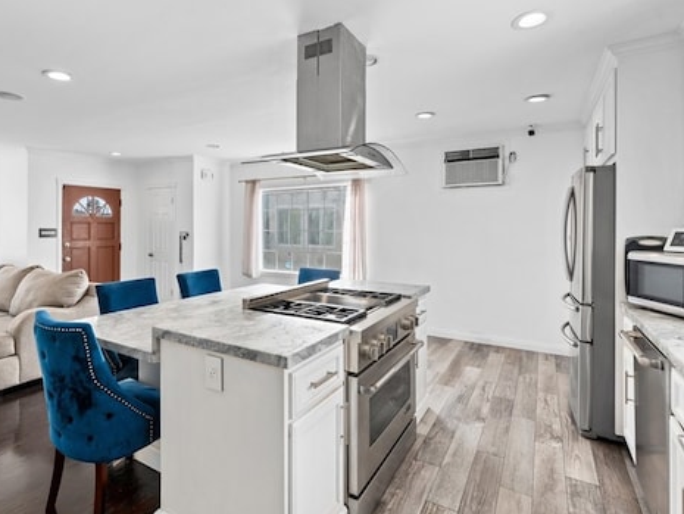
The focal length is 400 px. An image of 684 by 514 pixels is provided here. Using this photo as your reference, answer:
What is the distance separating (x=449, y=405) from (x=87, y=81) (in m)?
3.60

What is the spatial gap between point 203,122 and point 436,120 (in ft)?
7.72

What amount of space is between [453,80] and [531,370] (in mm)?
2685

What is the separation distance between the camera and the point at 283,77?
2749mm

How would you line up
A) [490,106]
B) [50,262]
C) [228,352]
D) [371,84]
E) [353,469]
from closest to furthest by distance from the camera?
[228,352]
[353,469]
[371,84]
[490,106]
[50,262]

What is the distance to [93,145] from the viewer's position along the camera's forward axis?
4.91 metres

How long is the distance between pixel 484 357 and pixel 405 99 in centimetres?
267

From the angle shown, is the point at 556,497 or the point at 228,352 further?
the point at 556,497

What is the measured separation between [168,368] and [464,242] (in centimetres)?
382

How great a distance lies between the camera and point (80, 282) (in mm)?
3556

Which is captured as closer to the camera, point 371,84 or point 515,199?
point 371,84

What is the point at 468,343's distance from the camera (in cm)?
470

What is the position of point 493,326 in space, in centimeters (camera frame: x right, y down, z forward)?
(167, 76, 465)

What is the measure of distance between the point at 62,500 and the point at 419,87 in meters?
3.36

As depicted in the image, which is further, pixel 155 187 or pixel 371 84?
pixel 155 187

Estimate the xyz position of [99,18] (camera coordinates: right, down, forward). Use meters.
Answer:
(-1.23, -1.21, 1.87)

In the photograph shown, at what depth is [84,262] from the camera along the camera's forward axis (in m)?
5.86

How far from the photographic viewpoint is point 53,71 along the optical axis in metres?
2.50

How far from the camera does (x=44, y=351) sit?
60.4 inches

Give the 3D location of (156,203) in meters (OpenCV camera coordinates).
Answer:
(-3.08, -0.88, 6.31)

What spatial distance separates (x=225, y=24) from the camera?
6.47 feet

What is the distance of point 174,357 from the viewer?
5.18ft

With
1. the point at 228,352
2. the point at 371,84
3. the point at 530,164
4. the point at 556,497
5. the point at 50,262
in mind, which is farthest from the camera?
the point at 50,262
